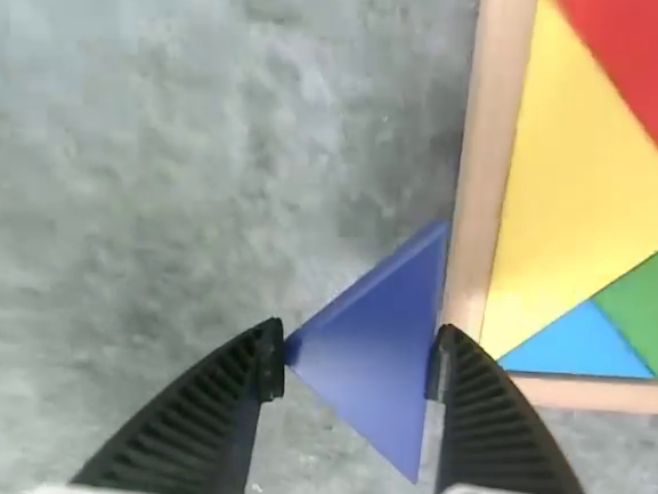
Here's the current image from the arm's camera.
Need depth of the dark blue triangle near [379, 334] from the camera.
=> It's 0.119 meters away.
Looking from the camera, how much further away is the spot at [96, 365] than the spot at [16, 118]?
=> 0.031 meters more distance.
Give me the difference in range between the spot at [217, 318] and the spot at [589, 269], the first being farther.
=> Looks like 0.022 meters.
